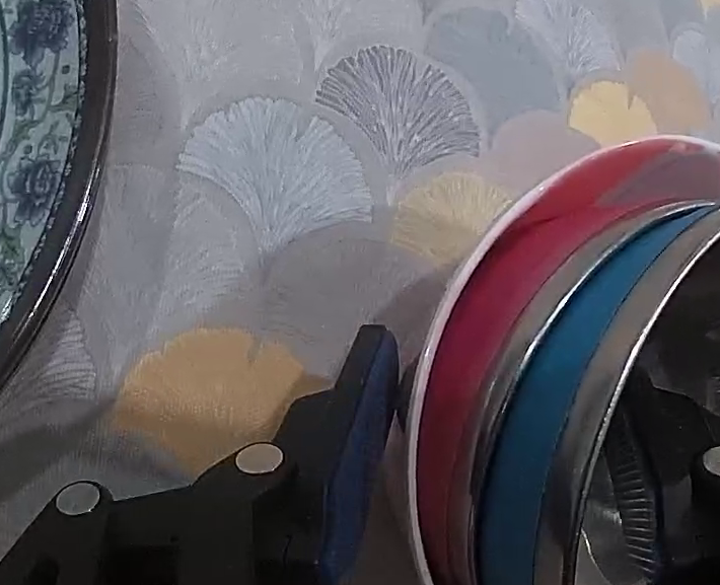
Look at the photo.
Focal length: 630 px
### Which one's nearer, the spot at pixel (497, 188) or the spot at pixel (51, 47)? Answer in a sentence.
The nearer to the camera, of the spot at pixel (497, 188) and the spot at pixel (51, 47), is the spot at pixel (51, 47).

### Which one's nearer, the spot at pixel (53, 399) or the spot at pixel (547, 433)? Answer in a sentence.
The nearer to the camera, of the spot at pixel (53, 399) and the spot at pixel (547, 433), is the spot at pixel (547, 433).

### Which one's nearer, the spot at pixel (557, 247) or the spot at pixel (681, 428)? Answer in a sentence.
The nearer to the camera, of the spot at pixel (557, 247) and the spot at pixel (681, 428), is the spot at pixel (681, 428).

